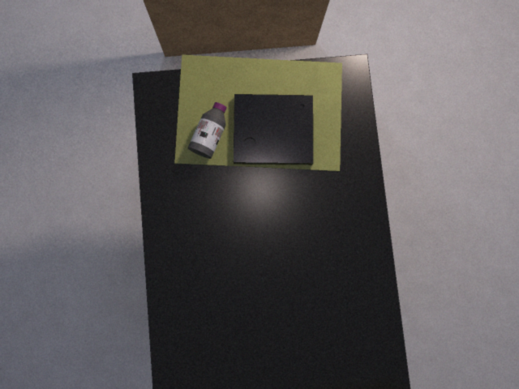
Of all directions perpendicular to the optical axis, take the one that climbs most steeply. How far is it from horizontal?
8°.
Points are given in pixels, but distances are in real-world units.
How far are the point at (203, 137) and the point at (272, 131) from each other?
15.9 cm.
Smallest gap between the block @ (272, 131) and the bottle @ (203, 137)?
1.7 cm.
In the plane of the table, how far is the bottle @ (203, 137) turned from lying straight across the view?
67°.
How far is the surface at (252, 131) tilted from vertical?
90°.
